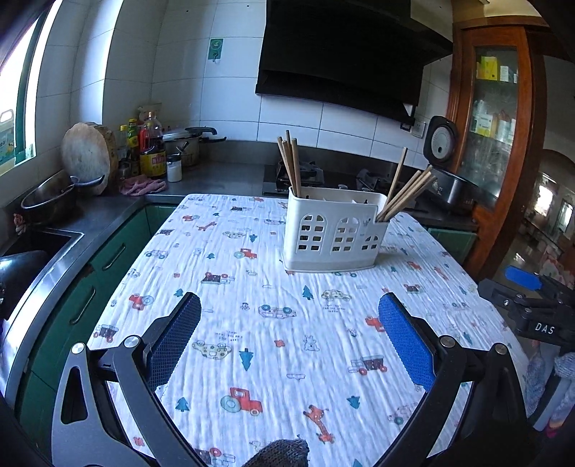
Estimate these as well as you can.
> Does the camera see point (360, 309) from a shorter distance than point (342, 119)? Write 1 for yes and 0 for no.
1
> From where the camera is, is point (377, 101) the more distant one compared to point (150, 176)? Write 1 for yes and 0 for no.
1
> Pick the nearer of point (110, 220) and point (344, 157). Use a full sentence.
When point (110, 220) and point (344, 157) are compared by distance to the camera, the closer is point (110, 220).
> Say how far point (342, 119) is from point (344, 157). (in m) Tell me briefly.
The estimated distance from point (344, 157) to point (342, 119) is 0.221 m.
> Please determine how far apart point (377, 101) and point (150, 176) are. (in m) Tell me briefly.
Point (377, 101) and point (150, 176) are 1.182 m apart.
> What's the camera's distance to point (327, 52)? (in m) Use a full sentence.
Relative to the camera, point (327, 52) sits at a depth of 0.814 m.
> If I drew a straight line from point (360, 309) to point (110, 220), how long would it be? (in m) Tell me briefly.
From point (360, 309) to point (110, 220) it is 0.695 m.
